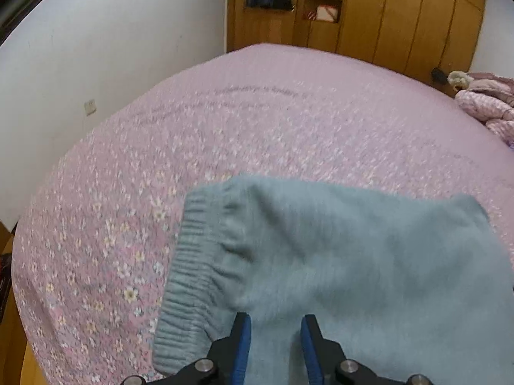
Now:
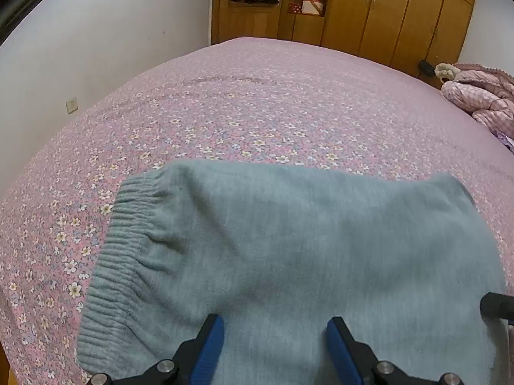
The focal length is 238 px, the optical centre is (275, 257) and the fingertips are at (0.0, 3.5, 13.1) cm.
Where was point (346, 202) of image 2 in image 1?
[389, 219]
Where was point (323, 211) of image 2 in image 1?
[373, 226]
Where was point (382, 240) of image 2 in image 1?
[417, 253]
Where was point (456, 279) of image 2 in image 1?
[473, 288]
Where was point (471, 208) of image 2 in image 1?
[486, 224]
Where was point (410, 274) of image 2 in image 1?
[439, 282]
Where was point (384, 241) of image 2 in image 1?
[419, 254]
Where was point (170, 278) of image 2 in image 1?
[242, 284]
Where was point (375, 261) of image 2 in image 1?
[413, 271]
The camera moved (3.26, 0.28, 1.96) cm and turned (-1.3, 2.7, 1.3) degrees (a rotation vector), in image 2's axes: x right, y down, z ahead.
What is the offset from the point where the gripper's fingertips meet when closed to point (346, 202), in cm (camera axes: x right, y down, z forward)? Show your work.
Same point in image 1: (389, 219)
Lens distortion: too large to triangulate
Depth by eye ≈ 15.1 cm
Right of the camera ≈ 4.8 cm
Down from the camera ≈ -3.7 cm
Offset = (right, down, depth) - fingertips = (4.8, -3.7, 15.1) - (0.0, 3.5, 13.1) = (4.8, -7.2, 2.0) cm
Is that point where the fingertips would close? no
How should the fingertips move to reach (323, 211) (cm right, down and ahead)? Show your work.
Same point in image 1: (373, 226)
Lens distortion: too large to triangulate
Depth by eye ≈ 14.4 cm
Right of the camera ≈ 3.0 cm
Down from the camera ≈ -2.9 cm
Offset = (right, down, depth) - fingertips = (3.0, -2.9, 14.4) - (0.0, 3.5, 13.1) = (3.0, -6.4, 1.3) cm
Is that point where the fingertips would close? no
